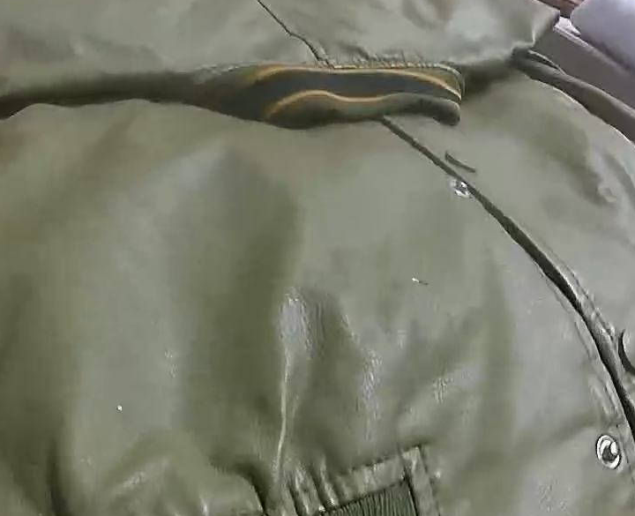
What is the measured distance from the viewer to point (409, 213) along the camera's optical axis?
20.6 cm

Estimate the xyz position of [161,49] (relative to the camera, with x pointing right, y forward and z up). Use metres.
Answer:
(-0.076, 0.273, 0.116)

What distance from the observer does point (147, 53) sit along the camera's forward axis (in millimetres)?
269

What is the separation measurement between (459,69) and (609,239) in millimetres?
149

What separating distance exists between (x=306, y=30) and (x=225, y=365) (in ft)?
0.78

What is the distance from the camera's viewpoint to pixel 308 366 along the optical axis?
139mm

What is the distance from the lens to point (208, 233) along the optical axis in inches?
6.88

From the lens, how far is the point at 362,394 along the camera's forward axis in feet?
0.45

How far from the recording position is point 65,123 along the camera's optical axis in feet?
0.73

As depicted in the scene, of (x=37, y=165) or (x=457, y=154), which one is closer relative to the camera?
(x=37, y=165)

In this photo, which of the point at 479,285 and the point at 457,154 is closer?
the point at 479,285

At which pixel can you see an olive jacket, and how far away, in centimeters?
(179,287), 15.6 centimeters

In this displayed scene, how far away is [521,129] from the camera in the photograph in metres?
0.31

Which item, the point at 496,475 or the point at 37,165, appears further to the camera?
the point at 37,165

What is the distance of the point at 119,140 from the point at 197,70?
78mm

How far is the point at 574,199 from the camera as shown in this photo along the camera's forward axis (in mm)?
258

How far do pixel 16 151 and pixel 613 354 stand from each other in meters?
0.25

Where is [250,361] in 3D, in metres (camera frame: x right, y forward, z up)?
(-0.017, 0.140, -0.027)
